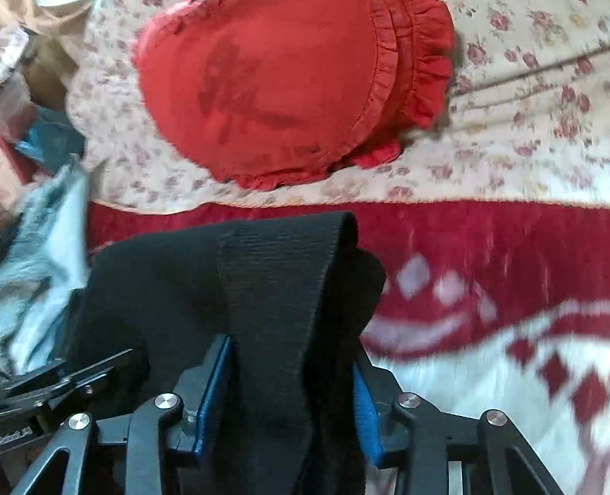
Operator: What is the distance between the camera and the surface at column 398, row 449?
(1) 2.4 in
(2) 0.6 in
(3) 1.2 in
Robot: (1)
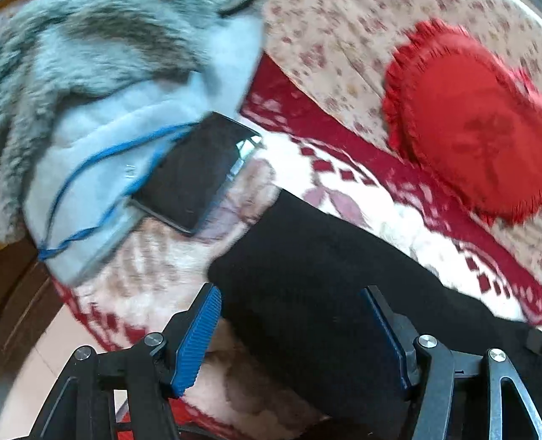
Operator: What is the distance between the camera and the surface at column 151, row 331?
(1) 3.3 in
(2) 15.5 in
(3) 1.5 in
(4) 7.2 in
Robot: (4)
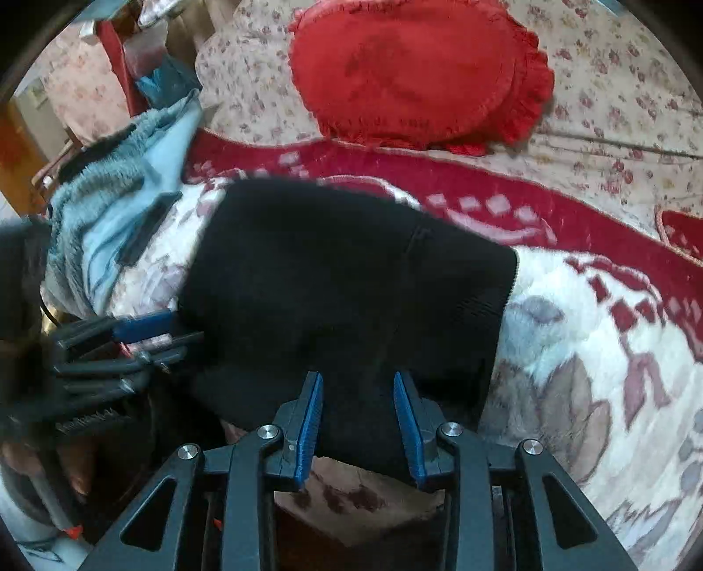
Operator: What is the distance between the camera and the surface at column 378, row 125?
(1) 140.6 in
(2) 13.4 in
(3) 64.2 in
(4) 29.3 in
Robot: (2)
